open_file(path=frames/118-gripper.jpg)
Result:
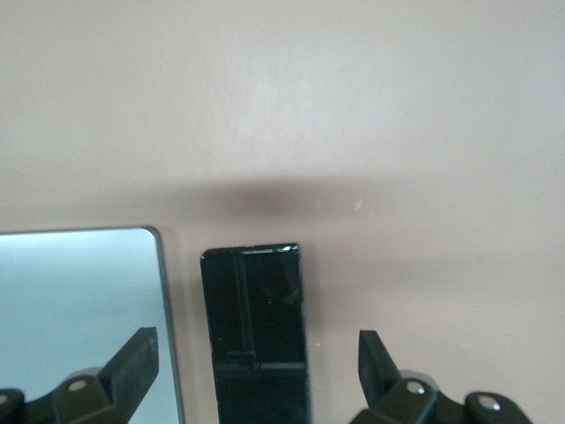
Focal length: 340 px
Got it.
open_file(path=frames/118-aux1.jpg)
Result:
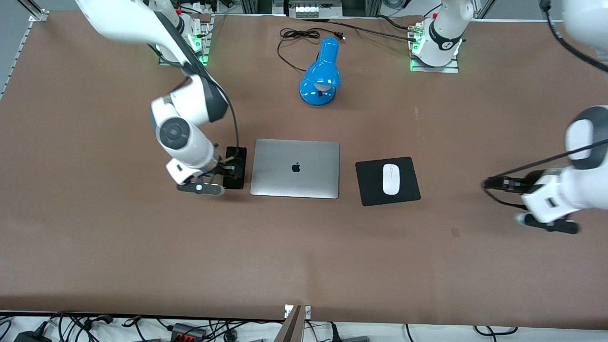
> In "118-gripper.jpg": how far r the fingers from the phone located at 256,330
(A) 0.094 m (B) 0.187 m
A
